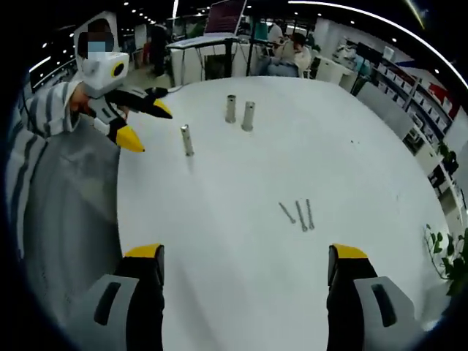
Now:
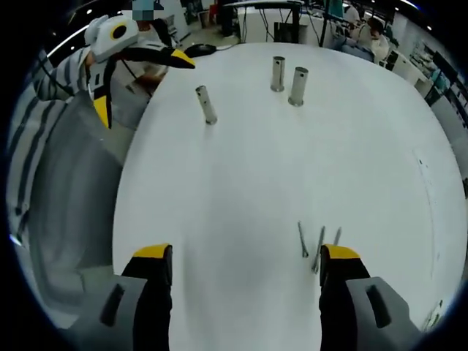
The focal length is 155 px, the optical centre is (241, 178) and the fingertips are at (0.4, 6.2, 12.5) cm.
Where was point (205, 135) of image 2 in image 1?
[189, 165]
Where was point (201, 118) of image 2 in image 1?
[180, 152]
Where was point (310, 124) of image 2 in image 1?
[263, 142]
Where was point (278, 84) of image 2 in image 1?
[232, 116]
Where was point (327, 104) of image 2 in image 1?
[271, 125]
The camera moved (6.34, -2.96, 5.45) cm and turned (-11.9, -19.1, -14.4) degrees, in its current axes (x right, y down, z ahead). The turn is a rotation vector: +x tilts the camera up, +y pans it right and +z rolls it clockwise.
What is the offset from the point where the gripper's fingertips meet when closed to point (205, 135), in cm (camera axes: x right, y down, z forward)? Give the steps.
In image 1: (189, 165)
Lens distortion: small
Corrected for the turn = (189, 165) rotated by (11.9, 19.1, 14.4) degrees = (250, 127)
Shift in x = 250 - 205 = 45 px
Pixels from centre = 250 - 241 = 9 px
Depth = (focal length · move right - pixels from centre · move ahead) / shift = (155 · 6.34 - 9 · 5.45) / 45 = (982.7 - 49.05) / 45 = 933.65 / 45 = 20.7 cm
Right of the camera ≈ -5.0 cm
Down from the camera ≈ -6.1 cm
Offset = (right, down, depth) - fingertips = (-5.0, -6.1, 20.7) - (0.4, 6.2, 12.5) = (-5.4, -12.3, 8.2) cm
Between the fingers? no
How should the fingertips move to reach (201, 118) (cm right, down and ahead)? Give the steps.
In image 1: (180, 152)
Lens distortion: small
Corrected for the turn = (180, 152) rotated by (11.9, 19.1, 14.4) degrees = (244, 112)
Shift in x = 244 - 201 = 43 px
Pixels from centre = 244 - 241 = 3 px
Depth = (focal length · move right - pixels from centre · move ahead) / shift = (155 · 6.34 - 3 · 5.45) / 43 = (982.7 - 16.35) / 43 = 966.35 / 43 = 22.5 cm
Right of the camera ≈ -6.3 cm
Down from the camera ≈ -9.5 cm
Offset = (right, down, depth) - fingertips = (-6.3, -9.5, 22.5) - (0.4, 6.2, 12.5) = (-6.7, -15.7, 10.0) cm
Between the fingers? no
